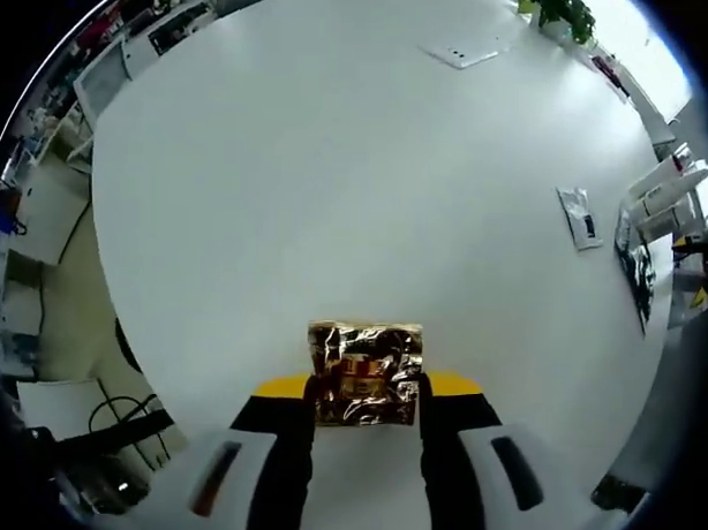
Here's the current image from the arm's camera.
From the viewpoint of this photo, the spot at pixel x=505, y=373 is 13.1cm away.
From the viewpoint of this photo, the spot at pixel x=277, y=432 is 6.2cm away.
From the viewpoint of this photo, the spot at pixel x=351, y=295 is 14.4cm away.
